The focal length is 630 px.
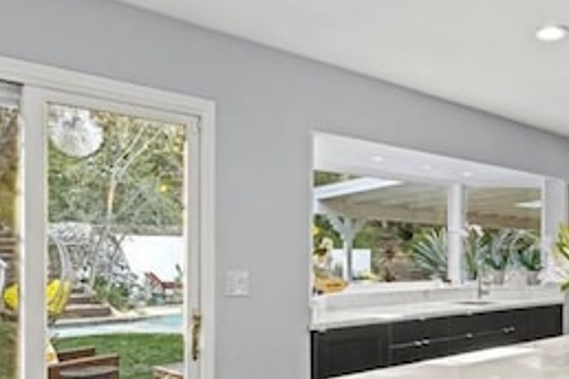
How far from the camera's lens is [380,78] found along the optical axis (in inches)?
164

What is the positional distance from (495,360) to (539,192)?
4119mm

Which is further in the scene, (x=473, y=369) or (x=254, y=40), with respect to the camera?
(x=254, y=40)

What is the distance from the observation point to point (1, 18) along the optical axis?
2.88m

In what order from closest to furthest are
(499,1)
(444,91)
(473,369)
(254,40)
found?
1. (473,369)
2. (499,1)
3. (254,40)
4. (444,91)

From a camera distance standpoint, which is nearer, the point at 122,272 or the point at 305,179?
the point at 122,272

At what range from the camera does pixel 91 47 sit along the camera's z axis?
3088mm

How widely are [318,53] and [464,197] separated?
2268mm

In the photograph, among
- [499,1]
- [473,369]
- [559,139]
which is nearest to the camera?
[473,369]

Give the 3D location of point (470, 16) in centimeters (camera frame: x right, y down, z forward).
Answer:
(93, -85, 309)

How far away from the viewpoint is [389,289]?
4.71 meters

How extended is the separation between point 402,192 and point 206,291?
7.63 feet

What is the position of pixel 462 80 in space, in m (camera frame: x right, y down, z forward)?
(1.20, -0.73, 4.15)

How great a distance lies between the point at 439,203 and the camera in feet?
17.4

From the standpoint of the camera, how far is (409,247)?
16.8 feet

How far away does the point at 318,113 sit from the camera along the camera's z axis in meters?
3.82

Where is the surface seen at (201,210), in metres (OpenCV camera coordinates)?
(-0.38, 0.12, 3.27)

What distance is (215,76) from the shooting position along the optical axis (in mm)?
3429

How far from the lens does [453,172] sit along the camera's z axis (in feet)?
16.6

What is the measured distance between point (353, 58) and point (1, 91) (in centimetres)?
181

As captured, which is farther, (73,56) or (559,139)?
(559,139)

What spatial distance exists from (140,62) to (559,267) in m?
2.13

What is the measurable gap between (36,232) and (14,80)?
619 millimetres
